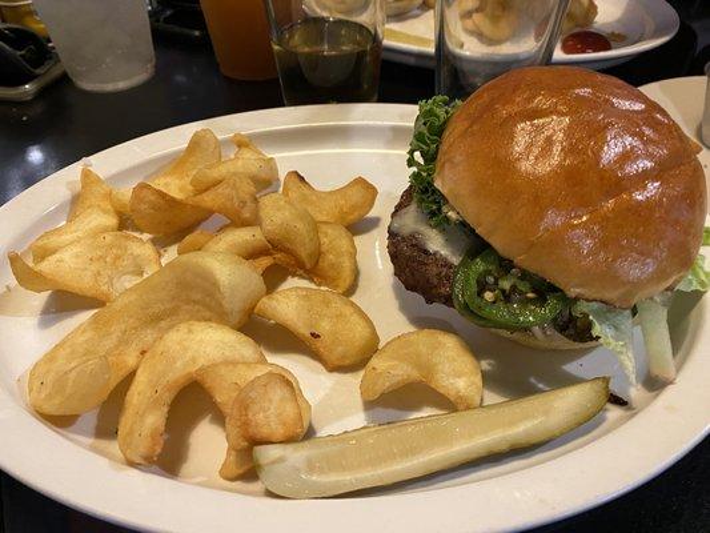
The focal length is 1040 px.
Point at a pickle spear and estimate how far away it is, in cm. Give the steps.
Position in the image: (424, 444)
Edge pixels: (261, 479), (605, 401)
Span in the image = √((605 − 261)² + (479 − 401)²) = 353 px
Actual span ≈ 11.3 cm
Depth = focal length × actual span / span in the image = 1040 × 11.3 / 353 = 33.3 cm
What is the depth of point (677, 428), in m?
0.340
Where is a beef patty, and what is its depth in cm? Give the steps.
Position in the image: (420, 263)
Edge pixels: (393, 211), (450, 307)
Span in the image = √((450 − 393)² + (307 − 211)²) = 112 px
Actual span ≈ 4.2 cm
Depth = focal length × actual span / span in the image = 1040 × 4.2 / 112 = 39.0 cm
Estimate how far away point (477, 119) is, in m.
0.379
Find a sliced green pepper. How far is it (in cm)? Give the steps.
Position in the image: (496, 300)
Edge pixels: (457, 273), (553, 319)
Span in the image = √((553 − 457)² + (319 − 273)²) = 106 px
Actual span ≈ 3.7 cm
Depth = focal length × actual span / span in the image = 1040 × 3.7 / 106 = 36.3 cm
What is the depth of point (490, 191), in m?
0.363
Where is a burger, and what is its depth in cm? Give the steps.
Position in the image: (553, 213)
Edge pixels: (409, 160), (708, 272)
Span in the image = √((708 − 409)² + (272 − 160)²) = 319 px
Actual span ≈ 11.1 cm
Depth = focal length × actual span / span in the image = 1040 × 11.1 / 319 = 36.2 cm
